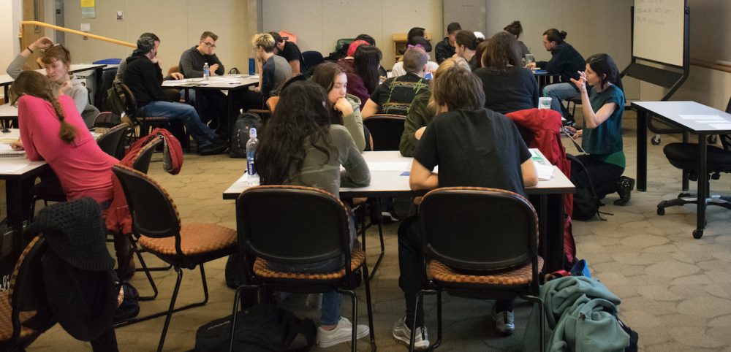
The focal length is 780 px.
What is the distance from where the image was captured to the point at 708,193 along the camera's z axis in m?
5.41

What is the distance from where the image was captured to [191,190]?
253 inches

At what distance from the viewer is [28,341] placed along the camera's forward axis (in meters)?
2.57

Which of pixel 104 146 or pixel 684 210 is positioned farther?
pixel 684 210

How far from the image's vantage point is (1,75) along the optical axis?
845cm

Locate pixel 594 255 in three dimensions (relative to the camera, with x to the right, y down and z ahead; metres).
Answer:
(1.32, 0.46, 4.51)

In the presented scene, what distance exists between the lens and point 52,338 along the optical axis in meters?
3.47

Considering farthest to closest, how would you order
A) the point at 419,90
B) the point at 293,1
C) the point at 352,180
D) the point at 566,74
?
the point at 293,1 → the point at 566,74 → the point at 419,90 → the point at 352,180

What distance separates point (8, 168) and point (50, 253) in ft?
5.83

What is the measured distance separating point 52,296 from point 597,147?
3939 mm

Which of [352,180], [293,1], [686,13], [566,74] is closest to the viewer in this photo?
[352,180]

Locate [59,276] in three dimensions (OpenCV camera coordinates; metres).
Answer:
(-0.96, 0.31, 2.45)

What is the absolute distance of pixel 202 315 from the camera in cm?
374

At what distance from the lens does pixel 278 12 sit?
1230 cm

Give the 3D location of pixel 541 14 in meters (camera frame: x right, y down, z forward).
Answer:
(2.64, -2.43, 11.77)

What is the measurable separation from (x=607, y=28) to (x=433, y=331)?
9.15 m

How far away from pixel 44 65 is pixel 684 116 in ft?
14.3

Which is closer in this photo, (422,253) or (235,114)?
(422,253)

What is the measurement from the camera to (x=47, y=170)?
14.8ft

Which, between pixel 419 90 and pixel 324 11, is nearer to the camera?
pixel 419 90

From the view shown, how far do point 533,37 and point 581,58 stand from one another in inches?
103

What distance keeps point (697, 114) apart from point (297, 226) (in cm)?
361

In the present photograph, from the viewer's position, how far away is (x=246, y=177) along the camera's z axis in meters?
3.51
